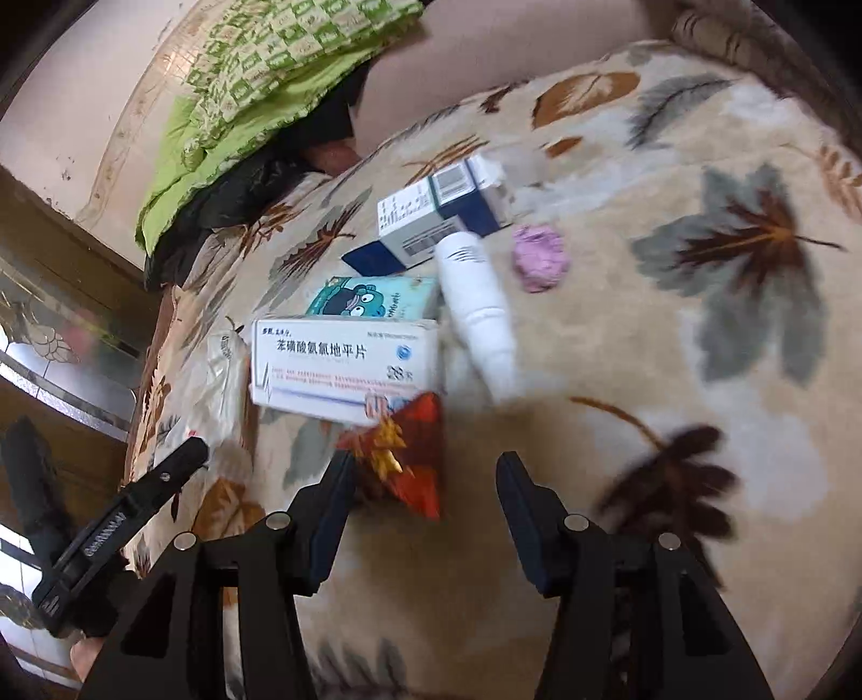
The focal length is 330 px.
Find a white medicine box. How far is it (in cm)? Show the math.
Pixel: (345, 366)
Edges: (342, 423), (346, 316)
Span in pixels = √((346 - 342)² + (423 - 316)²) = 107 px
True span ≈ 5.2 cm
Distance = focal length · true span / span in pixels = 330 · 5.2 / 107 = 16.0 cm
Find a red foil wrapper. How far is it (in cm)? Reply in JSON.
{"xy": [409, 458], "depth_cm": 10.9}
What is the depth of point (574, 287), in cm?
14.5
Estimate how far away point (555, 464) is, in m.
0.12
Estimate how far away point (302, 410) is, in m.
0.17
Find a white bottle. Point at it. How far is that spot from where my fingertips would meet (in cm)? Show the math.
Where the fingertips would meet: pixel (427, 463), depth ≈ 12.9 cm
White bottle: pixel (479, 318), depth ≈ 14.1 cm
Forward = object depth - fingertip depth = 14.1 - 12.9 = 1.2 cm
Right of the fingertips ≈ 2.2 cm
Down from the fingertips ≈ -6.0 cm
Distance = √(forward² + right² + down²) = √(1.2² + 2.2² + (-6.0)²) = 6.5 cm
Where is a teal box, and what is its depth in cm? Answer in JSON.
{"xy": [372, 299], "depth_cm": 17.5}
